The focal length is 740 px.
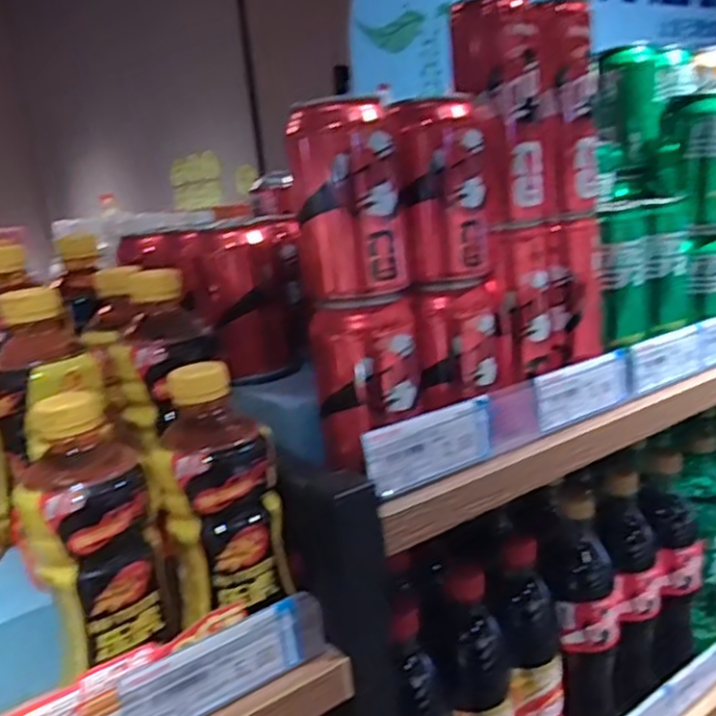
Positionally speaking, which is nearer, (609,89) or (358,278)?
(358,278)

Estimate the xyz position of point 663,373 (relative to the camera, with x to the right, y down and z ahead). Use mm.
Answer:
(242, 13, 582)

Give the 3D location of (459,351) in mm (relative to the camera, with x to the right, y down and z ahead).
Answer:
(63, -4, 459)

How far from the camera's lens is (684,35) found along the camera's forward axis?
1.191 m

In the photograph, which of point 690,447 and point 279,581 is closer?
point 279,581

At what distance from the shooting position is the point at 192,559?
39.6cm

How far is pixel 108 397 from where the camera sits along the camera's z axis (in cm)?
43.4

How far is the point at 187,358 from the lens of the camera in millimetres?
434

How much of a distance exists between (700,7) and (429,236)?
41.09 inches

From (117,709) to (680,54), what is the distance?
0.738 meters

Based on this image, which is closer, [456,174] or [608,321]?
[456,174]

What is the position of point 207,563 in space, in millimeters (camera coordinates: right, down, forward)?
(-81, 110, 394)

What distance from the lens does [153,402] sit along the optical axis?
1.387ft

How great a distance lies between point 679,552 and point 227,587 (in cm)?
46.4

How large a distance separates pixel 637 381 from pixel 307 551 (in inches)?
11.57

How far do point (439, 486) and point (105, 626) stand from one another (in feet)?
0.655

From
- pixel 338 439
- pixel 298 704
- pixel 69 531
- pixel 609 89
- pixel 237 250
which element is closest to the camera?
pixel 69 531

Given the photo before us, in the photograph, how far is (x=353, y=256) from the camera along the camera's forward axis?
0.418 meters

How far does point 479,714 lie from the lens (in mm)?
539

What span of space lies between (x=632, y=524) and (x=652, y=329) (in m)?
0.175

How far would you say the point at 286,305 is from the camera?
0.530m

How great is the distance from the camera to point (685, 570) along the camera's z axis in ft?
2.226

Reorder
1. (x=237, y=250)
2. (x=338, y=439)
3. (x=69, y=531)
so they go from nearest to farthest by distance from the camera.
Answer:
(x=69, y=531) → (x=338, y=439) → (x=237, y=250)
